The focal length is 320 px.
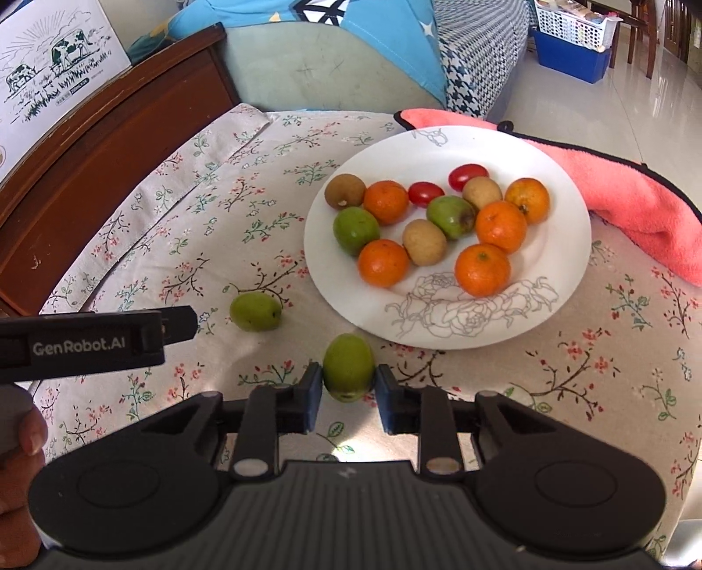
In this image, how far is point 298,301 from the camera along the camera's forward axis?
21.9 centimetres

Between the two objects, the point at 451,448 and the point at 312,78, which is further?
the point at 312,78

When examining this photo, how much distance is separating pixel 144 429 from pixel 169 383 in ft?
0.55

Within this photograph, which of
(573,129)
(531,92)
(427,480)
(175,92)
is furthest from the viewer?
(531,92)

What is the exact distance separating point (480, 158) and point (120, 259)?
1.315 ft

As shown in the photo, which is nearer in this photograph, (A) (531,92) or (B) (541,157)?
(B) (541,157)

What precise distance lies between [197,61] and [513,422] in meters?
0.53

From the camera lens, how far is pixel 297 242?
25.4 cm

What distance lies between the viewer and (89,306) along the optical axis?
296 mm

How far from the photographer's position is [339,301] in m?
0.20

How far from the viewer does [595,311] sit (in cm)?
16.5

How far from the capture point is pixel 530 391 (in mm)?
150

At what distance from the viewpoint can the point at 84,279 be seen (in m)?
0.29

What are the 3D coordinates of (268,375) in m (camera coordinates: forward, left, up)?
(0.193, 0.047, -0.049)

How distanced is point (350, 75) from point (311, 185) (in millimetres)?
179

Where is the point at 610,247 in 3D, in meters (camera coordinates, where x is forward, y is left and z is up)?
(0.184, -0.199, 0.036)

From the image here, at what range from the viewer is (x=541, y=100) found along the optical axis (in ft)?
3.03

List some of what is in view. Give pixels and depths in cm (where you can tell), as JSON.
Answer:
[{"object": "green jujube", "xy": [349, 366], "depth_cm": 13.3}, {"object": "white plate", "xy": [439, 145], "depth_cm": 25.4}, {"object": "pink towel", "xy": [636, 206]}]
